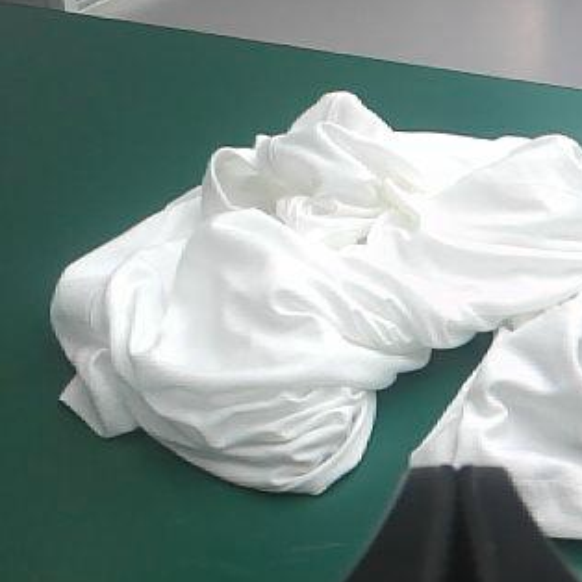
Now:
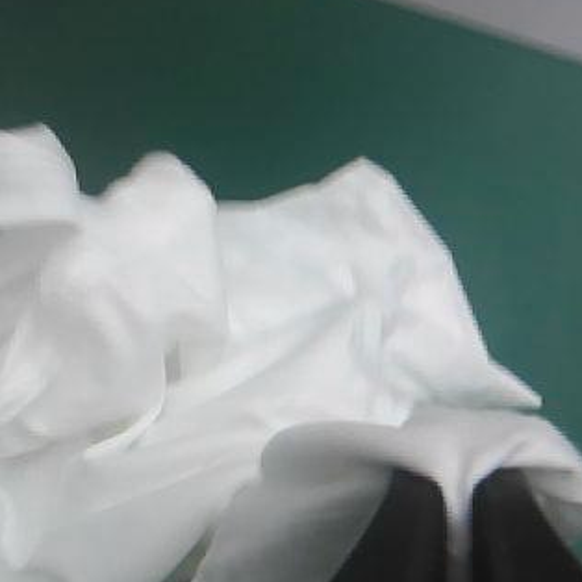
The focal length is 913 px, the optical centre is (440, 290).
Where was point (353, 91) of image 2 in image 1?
[483, 104]
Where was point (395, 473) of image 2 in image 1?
on the gripper
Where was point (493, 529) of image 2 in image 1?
on the gripper
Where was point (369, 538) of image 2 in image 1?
on the gripper
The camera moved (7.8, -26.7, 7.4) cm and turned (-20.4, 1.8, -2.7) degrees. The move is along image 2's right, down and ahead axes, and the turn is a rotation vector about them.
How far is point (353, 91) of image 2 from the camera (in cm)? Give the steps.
In image 1: (483, 104)
Lens distortion: small
Without the rotation = (483, 104) rotated by (20.4, -1.8, 2.7) degrees = (477, -276)
Disparity in y = -276 - 91 = -367 px
Pixels from centre = -276 - 290 = -566 px
Depth = (focal length · move down - pixels from centre · move ahead) / disparity = (913 · (-26.7) - (-566) · 7.4) / (-367) = (-24377.1 - (-4188.4)) / (-367) = -20188.7 / (-367) = 55.0 cm
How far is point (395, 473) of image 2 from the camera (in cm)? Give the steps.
In image 1: it moves with the camera, so can't triangulate
Depth ≈ 11.6 cm
